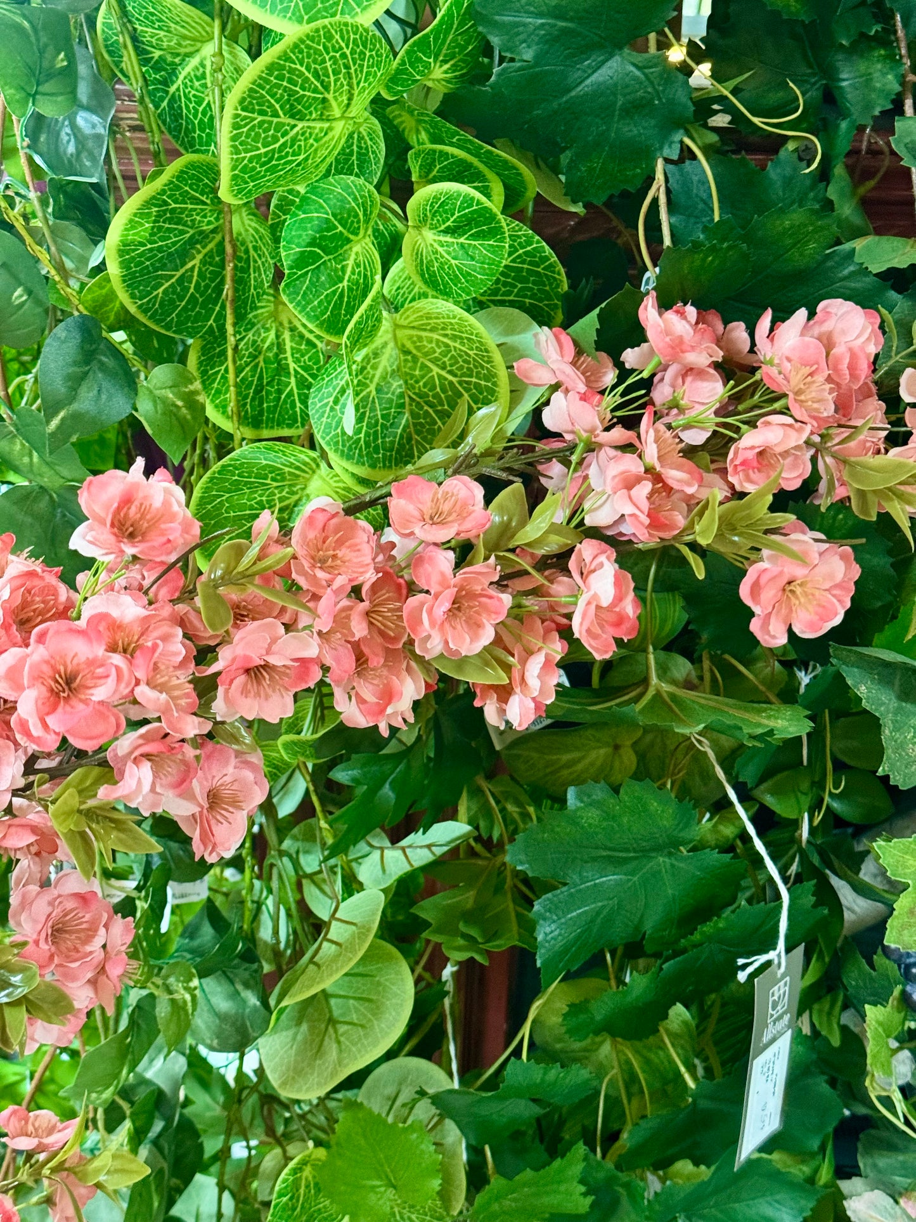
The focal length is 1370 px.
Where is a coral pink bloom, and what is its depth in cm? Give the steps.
Location: (73, 936)
Opposite edges: (30, 885), (116, 995)
Span in pixels = √((116 − 30)² + (995 − 885)²) = 140 px
Real span ≈ 5.1 cm
Distance from the camera = focal length × real span ÷ span in pixels = 1370 × 5.1 ÷ 140 = 49.9 cm
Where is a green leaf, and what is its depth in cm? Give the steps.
Location: (619, 874)
Opposite edges: (536, 903), (739, 862)
Span in pixels = √((739 − 536)² + (903 − 862)²) = 207 px
Real span ≈ 8.6 cm
Distance from the camera = focal length × real span ÷ span in pixels = 1370 × 8.6 ÷ 207 = 56.9 cm
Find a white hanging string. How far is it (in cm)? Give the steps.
Location: (771, 871)
Opposite edges: (698, 735), (781, 974)
Span in pixels = √((781 − 698)² + (974 − 735)²) = 253 px
Real span ≈ 10.5 cm
Distance from the camera = focal length × real span ÷ span in pixels = 1370 × 10.5 ÷ 253 = 56.9 cm
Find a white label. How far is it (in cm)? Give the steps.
Location: (766, 1095)
Opposite edges: (743, 1161), (788, 1030)
Span in pixels = √((788 − 743)² + (1161 − 1030)²) = 139 px
Real span ≈ 5.8 cm
Distance from the camera = focal length × real span ÷ span in pixels = 1370 × 5.8 ÷ 139 = 57.2 cm
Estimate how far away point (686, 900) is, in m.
0.58
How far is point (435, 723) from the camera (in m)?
0.62
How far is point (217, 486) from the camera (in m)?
0.56
